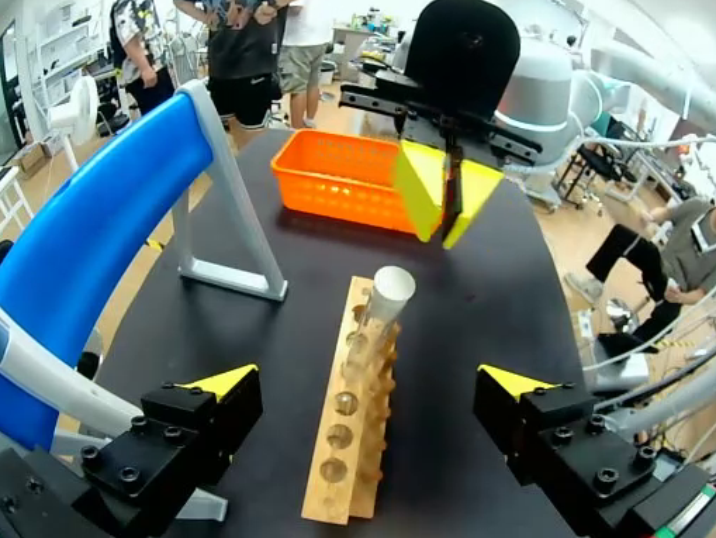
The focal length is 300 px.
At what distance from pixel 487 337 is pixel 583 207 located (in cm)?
277.8

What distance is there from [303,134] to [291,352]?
389 mm

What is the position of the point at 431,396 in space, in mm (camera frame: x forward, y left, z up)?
(330, -87, -154)

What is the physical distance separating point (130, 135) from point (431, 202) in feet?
0.62

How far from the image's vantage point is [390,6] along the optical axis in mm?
3038

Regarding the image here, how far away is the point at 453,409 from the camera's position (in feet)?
1.05

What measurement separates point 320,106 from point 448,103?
9.590 ft

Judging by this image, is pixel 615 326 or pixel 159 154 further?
pixel 615 326

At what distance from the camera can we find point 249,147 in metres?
0.61

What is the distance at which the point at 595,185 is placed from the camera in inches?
106.67

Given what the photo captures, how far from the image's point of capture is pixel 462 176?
128mm

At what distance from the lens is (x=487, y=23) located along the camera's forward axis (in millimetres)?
117

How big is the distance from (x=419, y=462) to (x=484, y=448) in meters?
0.08

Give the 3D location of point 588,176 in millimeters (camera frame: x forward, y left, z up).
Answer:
(2598, -2685, 1059)

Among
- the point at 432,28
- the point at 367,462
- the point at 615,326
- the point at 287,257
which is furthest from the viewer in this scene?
the point at 615,326

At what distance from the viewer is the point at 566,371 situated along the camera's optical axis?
361 mm

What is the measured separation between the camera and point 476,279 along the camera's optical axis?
0.46 m

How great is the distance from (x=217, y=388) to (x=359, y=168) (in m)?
0.53

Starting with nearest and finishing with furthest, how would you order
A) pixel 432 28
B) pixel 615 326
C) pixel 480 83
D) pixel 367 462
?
pixel 432 28
pixel 480 83
pixel 367 462
pixel 615 326

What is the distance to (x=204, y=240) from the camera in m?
0.43

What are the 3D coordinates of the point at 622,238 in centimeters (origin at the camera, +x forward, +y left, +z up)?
(118.5, -148.5, 15.8)

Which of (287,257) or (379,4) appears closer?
(287,257)
